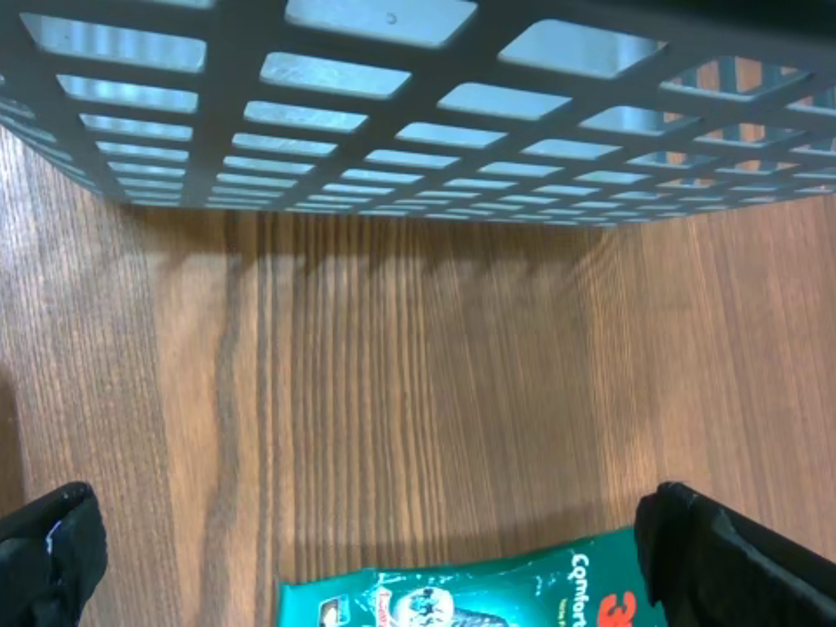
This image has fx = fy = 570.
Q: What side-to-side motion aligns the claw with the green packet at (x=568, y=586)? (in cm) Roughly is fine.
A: Close to 12 cm right.
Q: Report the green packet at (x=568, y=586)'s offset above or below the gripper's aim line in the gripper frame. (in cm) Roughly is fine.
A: A correction of 23 cm down.
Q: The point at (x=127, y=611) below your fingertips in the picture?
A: Yes.
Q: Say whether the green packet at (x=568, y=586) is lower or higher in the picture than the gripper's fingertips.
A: In the picture, the green packet at (x=568, y=586) appears lower than the gripper's fingertips.
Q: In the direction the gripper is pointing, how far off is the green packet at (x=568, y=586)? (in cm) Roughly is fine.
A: Roughly 17 cm ahead of the tips.
